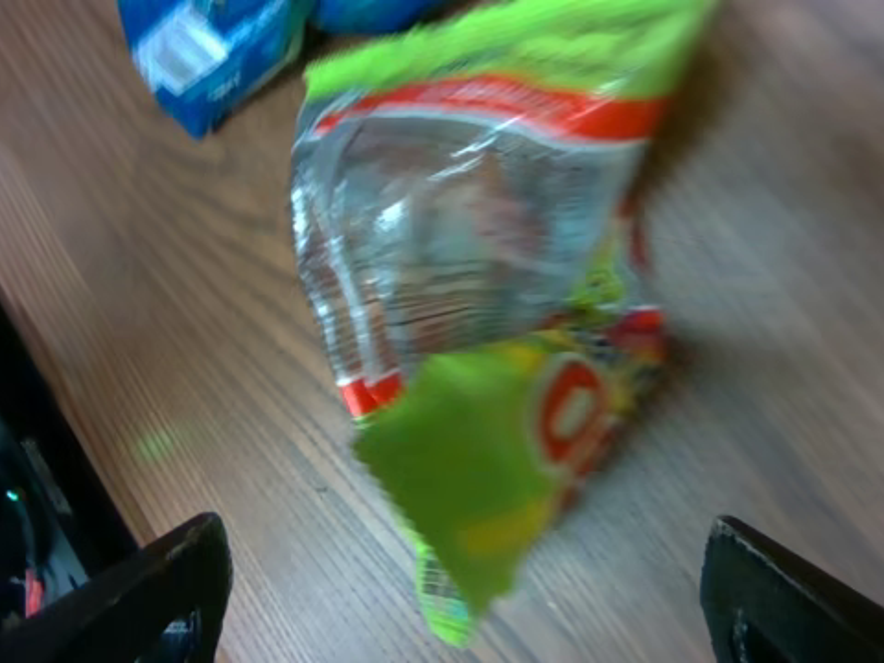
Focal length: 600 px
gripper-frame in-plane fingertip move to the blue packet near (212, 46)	7.5 cm to the left; 7.4 cm up
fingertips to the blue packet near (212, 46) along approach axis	12.3 cm
